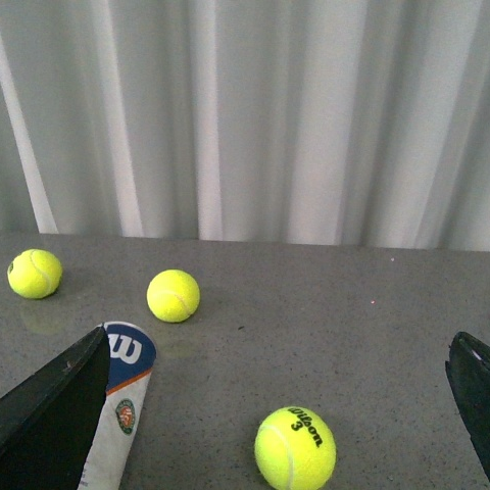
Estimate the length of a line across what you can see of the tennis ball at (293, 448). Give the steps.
Actual size ≈ 6.6 cm
Endpoints: (254, 448), (336, 448)
Size in the image = 336 − 254 = 82 px
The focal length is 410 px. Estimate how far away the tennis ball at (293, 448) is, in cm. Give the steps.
Distance = focal length × actual size / size in the image = 410 × 6.6 / 82 = 33.0 cm
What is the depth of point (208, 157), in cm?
64.7
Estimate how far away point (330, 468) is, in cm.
31.8
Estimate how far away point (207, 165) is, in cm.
65.4
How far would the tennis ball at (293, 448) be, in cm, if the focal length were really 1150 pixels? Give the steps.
Distance = focal length × actual size / size in the image = 1150 × 6.6 / 82 = 92.6 cm
